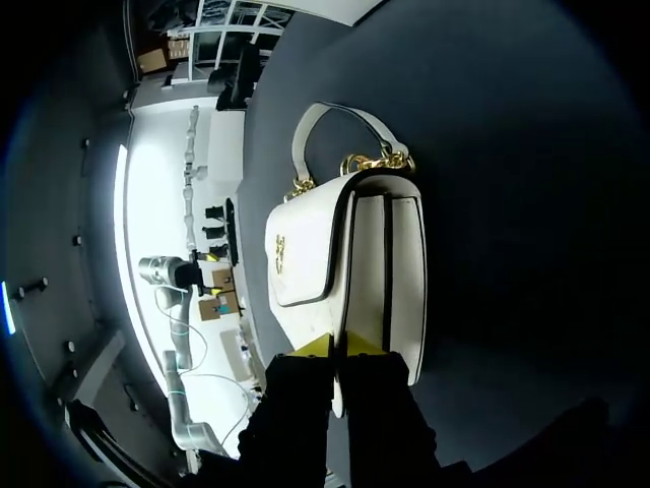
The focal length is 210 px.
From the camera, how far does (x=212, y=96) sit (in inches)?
89.34

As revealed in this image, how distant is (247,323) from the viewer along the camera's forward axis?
2741 millimetres

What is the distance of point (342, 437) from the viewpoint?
273 mm

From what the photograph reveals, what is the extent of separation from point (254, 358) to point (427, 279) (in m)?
3.125

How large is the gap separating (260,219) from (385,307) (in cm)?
46.5

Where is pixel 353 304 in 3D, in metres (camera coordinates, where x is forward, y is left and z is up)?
(0.118, -0.009, -0.029)

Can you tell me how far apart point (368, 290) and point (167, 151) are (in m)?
3.522

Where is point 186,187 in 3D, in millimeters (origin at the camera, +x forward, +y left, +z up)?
(1800, 1608, 689)

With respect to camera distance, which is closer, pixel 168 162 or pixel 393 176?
pixel 393 176

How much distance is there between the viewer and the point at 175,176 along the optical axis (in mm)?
2259

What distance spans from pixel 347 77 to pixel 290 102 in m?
0.168

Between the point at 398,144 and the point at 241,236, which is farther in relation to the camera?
the point at 241,236

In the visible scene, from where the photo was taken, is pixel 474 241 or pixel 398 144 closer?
pixel 474 241

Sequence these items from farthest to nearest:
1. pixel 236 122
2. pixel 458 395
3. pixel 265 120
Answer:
pixel 236 122, pixel 265 120, pixel 458 395

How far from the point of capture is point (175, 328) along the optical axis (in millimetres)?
685

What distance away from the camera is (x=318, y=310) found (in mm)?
128

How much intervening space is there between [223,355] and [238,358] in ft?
0.827

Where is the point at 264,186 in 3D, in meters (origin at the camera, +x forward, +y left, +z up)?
(0.450, 0.164, 0.148)

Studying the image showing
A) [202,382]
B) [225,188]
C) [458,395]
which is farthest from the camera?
[202,382]

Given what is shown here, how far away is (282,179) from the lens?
1.114 feet

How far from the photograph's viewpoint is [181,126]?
2.172 meters

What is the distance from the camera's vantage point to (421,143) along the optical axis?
0.116 meters

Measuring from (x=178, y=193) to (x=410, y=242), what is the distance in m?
3.261
